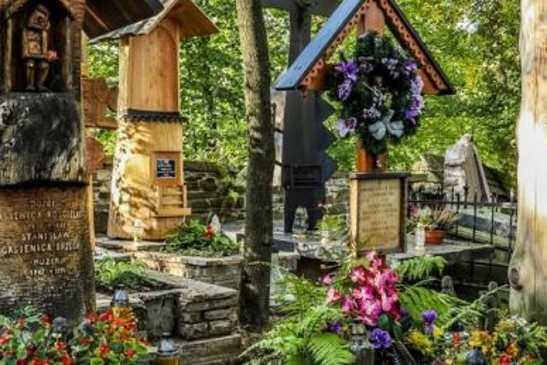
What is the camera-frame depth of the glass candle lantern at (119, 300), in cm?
607.0
